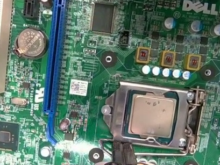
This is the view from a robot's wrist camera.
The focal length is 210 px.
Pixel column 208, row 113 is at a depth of 16.3cm.
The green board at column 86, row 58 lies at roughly 15.9cm from the camera.
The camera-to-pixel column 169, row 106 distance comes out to 15.6cm.
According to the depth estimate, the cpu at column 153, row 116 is 15.7cm from the camera.
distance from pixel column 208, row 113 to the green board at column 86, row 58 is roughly 10.3cm
